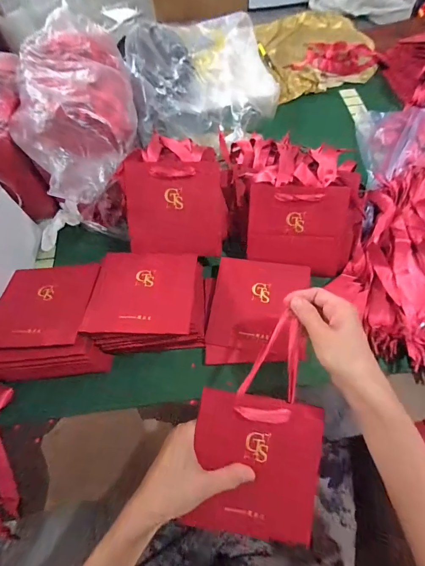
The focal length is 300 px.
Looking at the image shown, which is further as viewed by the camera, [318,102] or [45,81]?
[318,102]

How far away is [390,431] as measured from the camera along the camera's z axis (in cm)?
29.1

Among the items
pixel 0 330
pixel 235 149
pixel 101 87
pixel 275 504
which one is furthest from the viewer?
pixel 235 149

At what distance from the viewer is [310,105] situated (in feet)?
2.23

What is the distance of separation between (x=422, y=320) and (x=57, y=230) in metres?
0.60

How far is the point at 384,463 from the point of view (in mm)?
303

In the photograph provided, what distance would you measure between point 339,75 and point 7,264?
0.81 metres

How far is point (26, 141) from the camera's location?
41.8 cm

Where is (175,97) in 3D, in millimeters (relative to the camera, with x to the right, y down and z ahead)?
(-75, -382, 624)

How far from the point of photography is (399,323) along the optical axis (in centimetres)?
41.3

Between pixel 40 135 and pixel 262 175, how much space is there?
0.30 m

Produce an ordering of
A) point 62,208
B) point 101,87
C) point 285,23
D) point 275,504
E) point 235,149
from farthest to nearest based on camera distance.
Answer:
point 285,23 > point 235,149 > point 62,208 > point 101,87 > point 275,504

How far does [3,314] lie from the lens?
1.352 feet

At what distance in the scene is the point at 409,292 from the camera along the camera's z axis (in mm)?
434

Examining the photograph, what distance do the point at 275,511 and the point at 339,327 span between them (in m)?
0.20

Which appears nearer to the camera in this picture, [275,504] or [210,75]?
[275,504]

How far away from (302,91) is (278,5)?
1.67m

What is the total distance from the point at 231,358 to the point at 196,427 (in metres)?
0.12

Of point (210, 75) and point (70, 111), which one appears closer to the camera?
point (70, 111)

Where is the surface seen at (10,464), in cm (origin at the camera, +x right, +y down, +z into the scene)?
(-26.5, 23.8, 39.9)

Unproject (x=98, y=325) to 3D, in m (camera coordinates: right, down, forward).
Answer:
(-0.150, 0.056, 0.399)

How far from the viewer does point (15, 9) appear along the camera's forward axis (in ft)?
1.87

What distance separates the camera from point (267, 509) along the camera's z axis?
31.8 cm
